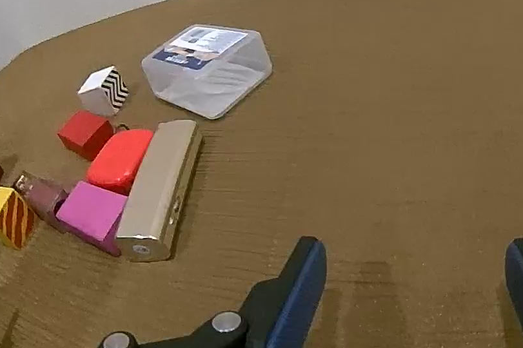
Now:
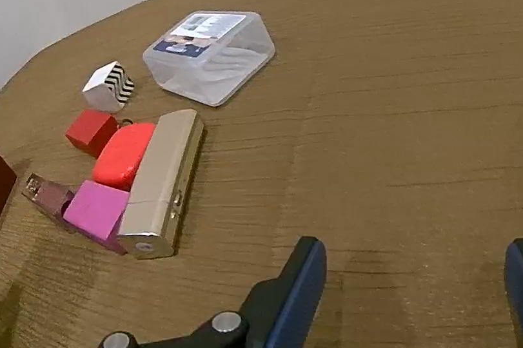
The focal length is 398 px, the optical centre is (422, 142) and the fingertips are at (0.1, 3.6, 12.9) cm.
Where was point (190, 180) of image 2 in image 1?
[188, 188]
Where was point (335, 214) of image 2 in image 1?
[329, 227]
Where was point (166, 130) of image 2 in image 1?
[165, 138]
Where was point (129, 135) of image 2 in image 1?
[126, 140]
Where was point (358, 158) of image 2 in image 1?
[352, 177]
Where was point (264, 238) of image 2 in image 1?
[260, 247]
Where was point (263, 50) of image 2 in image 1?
[261, 68]
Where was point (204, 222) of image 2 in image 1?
[201, 229]
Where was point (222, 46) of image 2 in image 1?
[223, 61]
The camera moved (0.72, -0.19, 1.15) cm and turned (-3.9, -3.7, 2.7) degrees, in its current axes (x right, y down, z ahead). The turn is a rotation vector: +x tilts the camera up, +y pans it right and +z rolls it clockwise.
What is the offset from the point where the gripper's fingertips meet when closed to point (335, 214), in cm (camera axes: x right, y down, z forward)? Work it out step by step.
Match in image 1: (329, 227)
Lens distortion: small
Without the rotation = (329, 227) rotated by (3.9, 3.7, -2.7) degrees = (360, 202)
Disparity in x = 360 - 335 = 25 px
Pixels from centre = 360 - 422 = -62 px
Depth = (focal length * move right - pixels from centre * move ahead) / disparity = (398 * 0.72 - (-62) * 1.15) / 25 = (286.56 - (-71.3)) / 25 = 357.86 / 25 = 14.3 cm
Right of the camera = (x - centre x) * depth / focal length = (335 - 422) * 14.3 / 398 = -3.1 cm
Down from the camera = (y - centre y) * depth / focal length = (214 - 142) * 14.3 / 398 = 2.6 cm
From the fingertips = (right, down, depth) - fingertips = (-3.1, 2.6, 14.3) - (0.1, 3.6, 12.9) = (-3.2, -1.0, 1.4) cm
Between the fingers? no
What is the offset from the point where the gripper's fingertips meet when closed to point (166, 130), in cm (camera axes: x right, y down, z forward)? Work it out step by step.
Match in image 1: (165, 138)
Lens distortion: large, but it has little effect on this depth
Without the rotation = (165, 138) rotated by (3.9, 3.7, -2.7) degrees = (199, 123)
Disparity in x = 199 - 166 = 33 px
Pixels from centre = 199 - 422 = -223 px
Depth = (focal length * move right - pixels from centre * move ahead) / disparity = (398 * 0.72 - (-223) * 1.15) / 33 = (286.56 - (-256.45)) / 33 = 543.01 / 33 = 16.5 cm
Right of the camera ~ -12.5 cm
Down from the camera ~ -0.6 cm
From the fingertips = (right, down, depth) - fingertips = (-12.5, -0.6, 16.5) - (0.1, 3.6, 12.9) = (-12.6, -4.2, 3.6) cm
Between the fingers? no
